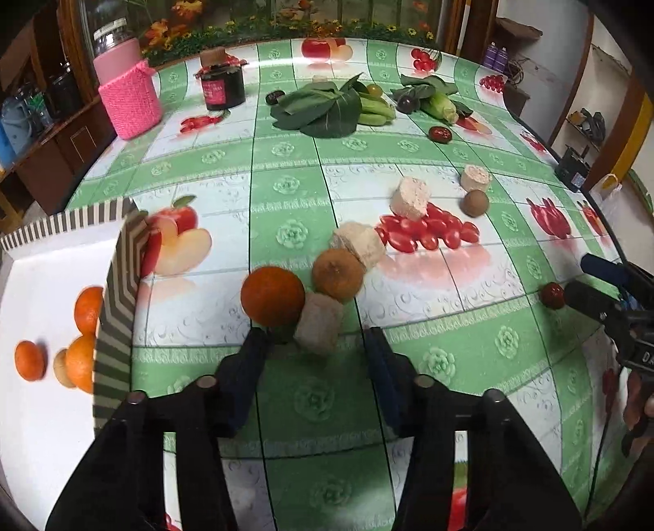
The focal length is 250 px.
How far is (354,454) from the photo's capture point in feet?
0.31

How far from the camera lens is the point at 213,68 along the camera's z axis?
0.23 metres

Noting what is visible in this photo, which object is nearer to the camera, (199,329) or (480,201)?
(199,329)

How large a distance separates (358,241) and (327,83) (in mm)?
245

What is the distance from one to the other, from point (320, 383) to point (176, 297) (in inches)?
3.83

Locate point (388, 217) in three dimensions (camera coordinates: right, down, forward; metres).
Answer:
(0.052, -0.035, 0.170)

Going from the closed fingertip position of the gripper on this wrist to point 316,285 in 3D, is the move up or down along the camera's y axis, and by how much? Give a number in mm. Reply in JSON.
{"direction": "up", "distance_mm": 26}

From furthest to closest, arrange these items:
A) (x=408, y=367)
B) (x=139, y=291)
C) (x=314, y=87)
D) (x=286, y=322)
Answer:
(x=314, y=87)
(x=139, y=291)
(x=286, y=322)
(x=408, y=367)

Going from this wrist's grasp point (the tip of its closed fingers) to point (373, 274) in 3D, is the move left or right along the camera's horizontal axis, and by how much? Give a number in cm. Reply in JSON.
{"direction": "right", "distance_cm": 3.5}

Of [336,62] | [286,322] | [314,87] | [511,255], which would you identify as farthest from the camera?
[336,62]

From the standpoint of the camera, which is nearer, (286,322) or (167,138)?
(286,322)

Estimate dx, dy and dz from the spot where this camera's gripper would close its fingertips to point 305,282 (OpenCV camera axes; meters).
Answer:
(-0.005, -0.026, 0.013)

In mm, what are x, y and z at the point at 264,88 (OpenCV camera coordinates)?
(-79, -280, 315)

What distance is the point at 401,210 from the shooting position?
6.53 inches

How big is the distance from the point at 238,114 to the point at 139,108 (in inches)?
5.74

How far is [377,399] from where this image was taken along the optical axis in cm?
11.0

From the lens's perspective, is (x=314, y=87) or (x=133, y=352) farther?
(x=314, y=87)

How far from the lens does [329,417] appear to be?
10.5 centimetres

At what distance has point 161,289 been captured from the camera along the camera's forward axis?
0.14 metres

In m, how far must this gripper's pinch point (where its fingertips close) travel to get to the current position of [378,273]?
0.05

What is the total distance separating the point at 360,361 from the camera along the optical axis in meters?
0.12

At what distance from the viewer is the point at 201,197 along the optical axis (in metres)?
0.18

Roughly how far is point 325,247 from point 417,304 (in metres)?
0.07

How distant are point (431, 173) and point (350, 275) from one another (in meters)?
0.15

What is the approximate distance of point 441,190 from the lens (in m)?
0.19

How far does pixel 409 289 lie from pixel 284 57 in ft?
1.43

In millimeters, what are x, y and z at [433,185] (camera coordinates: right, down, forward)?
(103, -71, 192)
